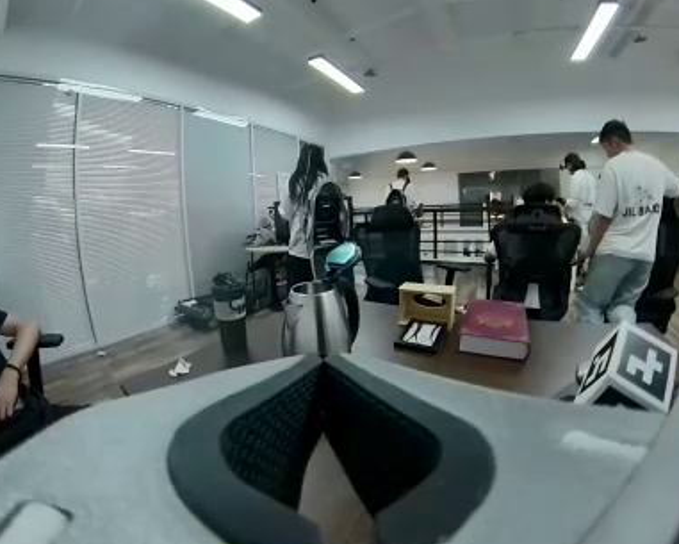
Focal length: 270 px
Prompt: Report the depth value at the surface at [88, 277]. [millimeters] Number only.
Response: 1862

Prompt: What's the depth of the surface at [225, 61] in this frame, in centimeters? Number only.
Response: 262.6

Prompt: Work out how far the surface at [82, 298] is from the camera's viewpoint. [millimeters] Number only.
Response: 1839

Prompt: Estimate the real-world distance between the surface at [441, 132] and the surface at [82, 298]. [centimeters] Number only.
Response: 510.8

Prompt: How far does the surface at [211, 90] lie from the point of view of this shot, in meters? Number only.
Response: 2.594

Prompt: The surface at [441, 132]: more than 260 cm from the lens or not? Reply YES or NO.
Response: YES

